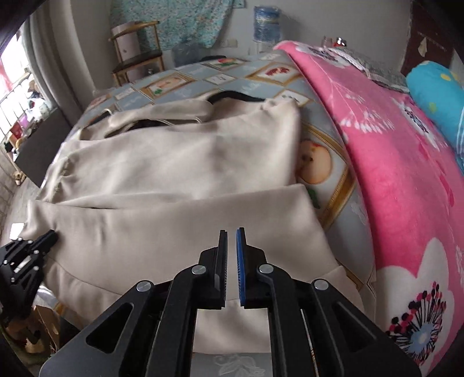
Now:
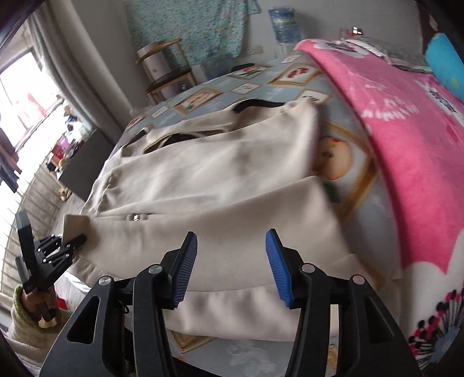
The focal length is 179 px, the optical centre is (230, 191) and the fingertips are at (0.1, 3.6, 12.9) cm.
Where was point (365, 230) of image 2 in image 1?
[345, 236]
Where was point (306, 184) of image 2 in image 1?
[295, 191]
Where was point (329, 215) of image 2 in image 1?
[314, 221]
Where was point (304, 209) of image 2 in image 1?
[292, 216]
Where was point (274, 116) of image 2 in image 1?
[253, 112]
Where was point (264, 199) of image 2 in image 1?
[246, 201]
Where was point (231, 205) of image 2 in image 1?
[207, 204]
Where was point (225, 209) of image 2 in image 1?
[202, 211]
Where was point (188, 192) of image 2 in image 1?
[155, 188]
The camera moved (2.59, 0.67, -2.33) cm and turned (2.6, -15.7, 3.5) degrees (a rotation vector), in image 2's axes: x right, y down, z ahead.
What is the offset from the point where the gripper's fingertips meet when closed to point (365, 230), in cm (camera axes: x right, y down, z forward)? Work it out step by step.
Same point in image 1: (345, 236)
Lens distortion: large, but it has little effect on this depth
Corrected for the turn = (345, 236) rotated by (-2.6, 15.7, -3.5) degrees = (438, 247)
Disparity in x = 438 − 365 = 73 px
Pixels from centre = 438 − 230 = 208 px
Depth = (focal length × move right − pixels from centre × move ahead) ÷ disparity = (179 × 2.59 − 208 × (-2.33)) ÷ 73 = (463.61 − (-484.64)) ÷ 73 = 948.25 ÷ 73 = 13.0 cm
Right of the camera ≈ 12.8 cm
Down from the camera ≈ 3.6 cm
From the fingertips = (right, down, depth) − fingertips = (12.8, 3.6, 13.0) − (0.1, 3.6, 12.9) = (12.7, 0.0, 0.1) cm
If I closed now, would that point be between the fingertips? no
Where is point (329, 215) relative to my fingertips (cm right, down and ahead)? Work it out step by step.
Same point in image 1: (314, 221)
Lens distortion: large, but it has little effect on this depth
Corrected for the turn = (314, 221) rotated by (-2.6, 15.7, -3.5) degrees = (388, 228)
Disparity in x = 388 − 329 = 59 px
Pixels from centre = 388 − 230 = 158 px
Depth = (focal length × move right − pixels from centre × move ahead) ÷ disparity = (179 × 2.59 − 158 × (-2.33)) ÷ 59 = (463.61 − (-368.14)) ÷ 59 = 831.75 ÷ 59 = 14.1 cm
Right of the camera ≈ 8.9 cm
Down from the camera ≈ 2.1 cm
From the fingertips = (right, down, depth) − fingertips = (8.9, 2.1, 14.1) − (0.1, 3.6, 12.9) = (8.8, -1.5, 1.2) cm
If I closed now, would that point be between the fingertips? no
